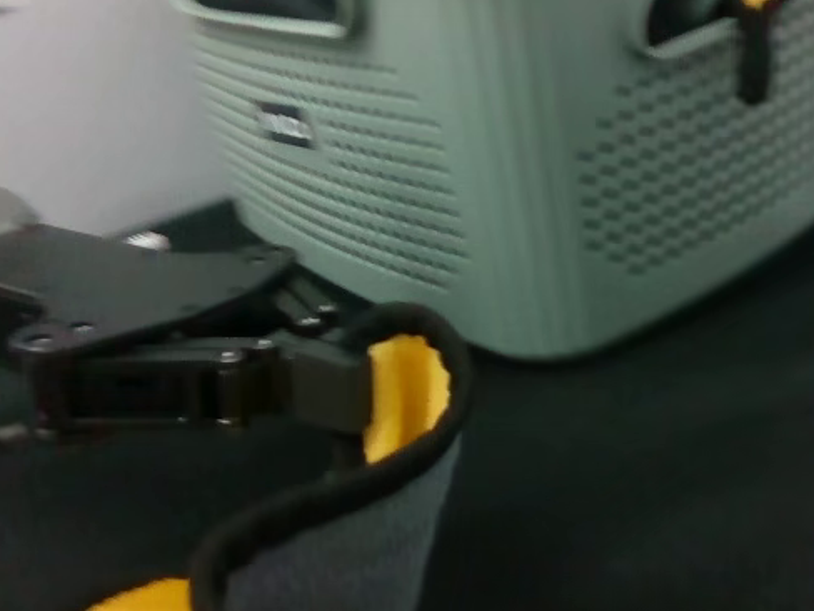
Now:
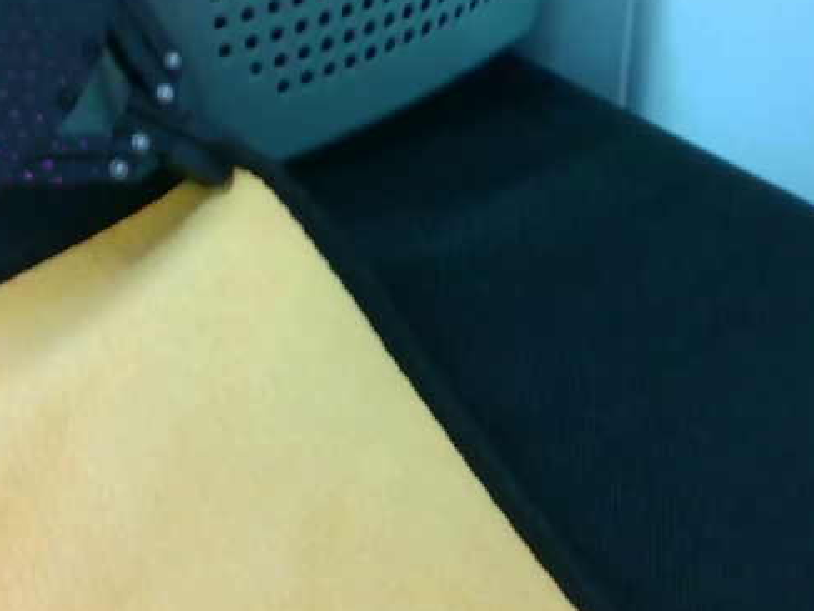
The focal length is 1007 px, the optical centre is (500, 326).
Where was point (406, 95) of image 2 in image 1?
[733, 267]
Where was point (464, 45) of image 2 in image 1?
[782, 220]
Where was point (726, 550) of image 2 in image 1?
out of view
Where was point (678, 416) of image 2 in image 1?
out of view
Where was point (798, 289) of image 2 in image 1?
out of view
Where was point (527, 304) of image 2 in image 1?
out of view
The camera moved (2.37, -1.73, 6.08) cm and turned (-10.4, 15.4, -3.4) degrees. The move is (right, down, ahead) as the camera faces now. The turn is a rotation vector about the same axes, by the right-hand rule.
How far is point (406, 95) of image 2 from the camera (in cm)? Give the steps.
In image 1: (733, 267)
Lens distortion: small
Corrected for the turn = (733, 267) rotated by (10.4, -15.4, 3.4) degrees = (469, 89)
Parallax in x = 469 - 406 = 63 px
Pixels from centre = 469 - 500 = -31 px
Depth = (focal length · move right - pixels from centre · move ahead) / parallax = (1007 · 2.37 - (-31) · 6.08) / 63 = (2386.59 - (-188.48)) / 63 = 2575.07 / 63 = 40.9 cm
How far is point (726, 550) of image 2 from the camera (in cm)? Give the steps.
In image 1: out of view, so can't triangulate
Depth ≈ 25.9 cm
